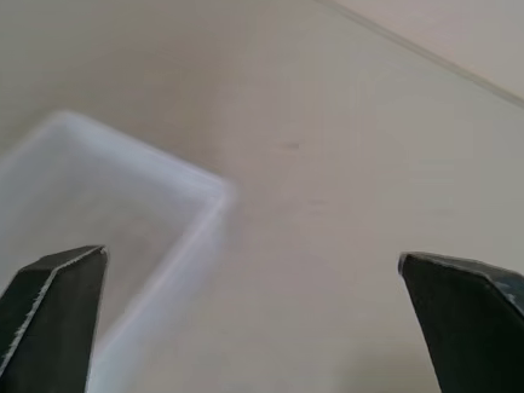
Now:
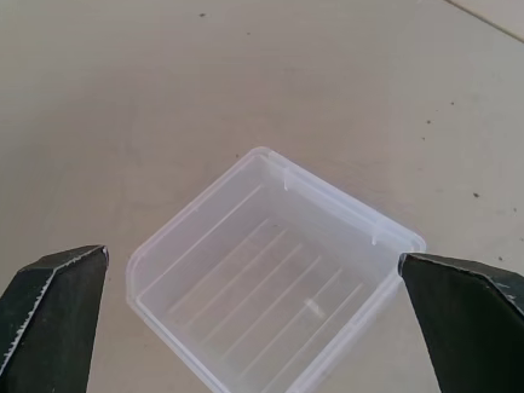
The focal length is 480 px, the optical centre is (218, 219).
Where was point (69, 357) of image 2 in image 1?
on the gripper
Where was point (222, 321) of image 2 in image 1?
hidden
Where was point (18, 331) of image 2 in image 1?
on the gripper
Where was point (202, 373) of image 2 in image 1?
hidden
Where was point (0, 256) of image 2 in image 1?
out of view
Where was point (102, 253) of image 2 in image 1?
on the gripper
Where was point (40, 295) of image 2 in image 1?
on the gripper
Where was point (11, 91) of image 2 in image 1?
out of view
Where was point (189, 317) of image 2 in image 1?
out of view
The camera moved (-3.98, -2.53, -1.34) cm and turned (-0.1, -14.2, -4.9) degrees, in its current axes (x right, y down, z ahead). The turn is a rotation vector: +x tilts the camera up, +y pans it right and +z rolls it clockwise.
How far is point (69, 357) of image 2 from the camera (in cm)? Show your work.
Match in image 1: it moves with the camera, so can't triangulate
Estimated depth ≈ 7.9 cm
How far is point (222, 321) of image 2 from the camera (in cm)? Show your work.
Match in image 1: hidden, so can't triangulate
Estimated depth ≈ 24.8 cm
